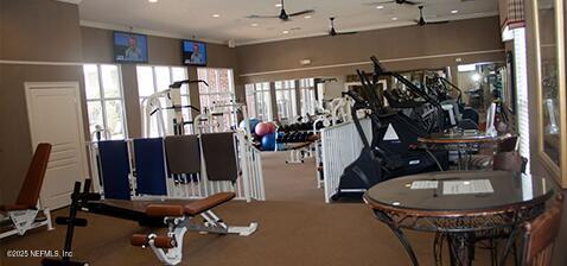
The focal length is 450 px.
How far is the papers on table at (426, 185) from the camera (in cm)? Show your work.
Opposite edges: (410, 184), (438, 184)
Real span ≈ 14.9 cm
Span in pixels = 438 - 410 = 28 px
Distance = focal length · real span / span in pixels = 450 · 14.9 / 28 = 239.5 cm
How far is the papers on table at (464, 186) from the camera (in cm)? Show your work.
Opposite edges: (442, 188), (492, 186)
Real span ≈ 25.2 cm
Span in pixels = √((492 - 442)² + (188 - 186)²) = 50 px
Distance = focal length · real span / span in pixels = 450 · 25.2 / 50 = 226.8 cm
